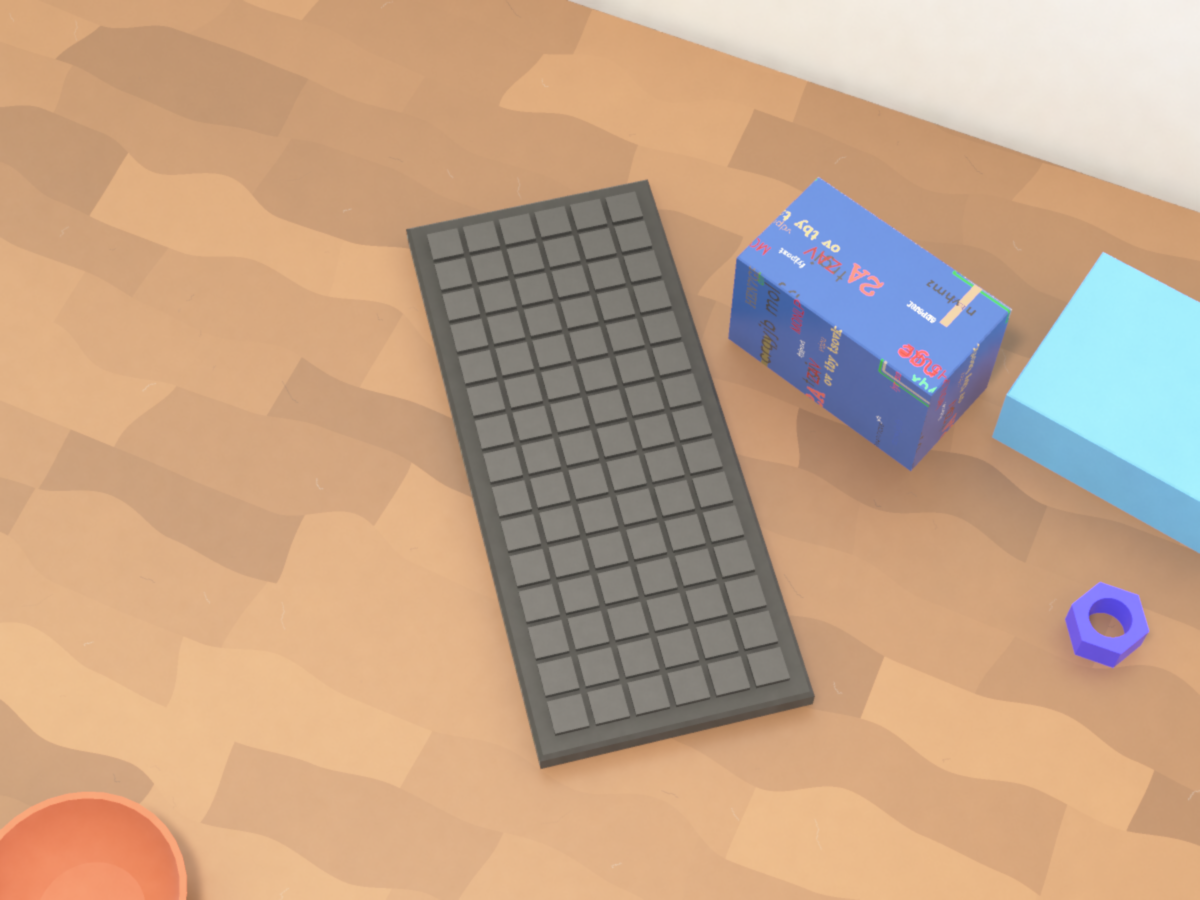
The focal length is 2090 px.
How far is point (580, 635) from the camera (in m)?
0.97
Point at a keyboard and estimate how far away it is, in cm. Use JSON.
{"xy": [603, 476], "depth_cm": 101.2}
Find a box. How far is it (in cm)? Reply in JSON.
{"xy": [865, 322], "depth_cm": 98.6}
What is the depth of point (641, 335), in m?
1.05
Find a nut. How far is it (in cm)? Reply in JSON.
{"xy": [1114, 607], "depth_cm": 98.8}
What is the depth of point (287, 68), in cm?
115.4
